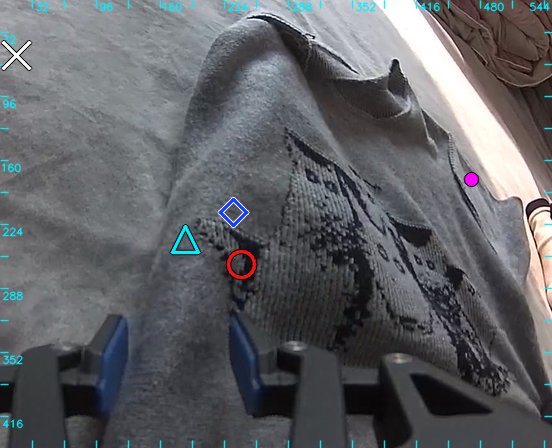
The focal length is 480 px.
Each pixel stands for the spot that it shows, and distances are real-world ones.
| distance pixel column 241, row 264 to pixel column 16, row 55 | 13.9 cm |
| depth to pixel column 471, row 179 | 51.1 cm |
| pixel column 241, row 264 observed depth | 18.5 cm |
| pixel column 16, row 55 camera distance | 18.5 cm |
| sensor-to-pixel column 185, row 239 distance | 17.7 cm |
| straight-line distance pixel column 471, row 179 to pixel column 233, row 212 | 40.3 cm |
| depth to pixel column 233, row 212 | 19.2 cm |
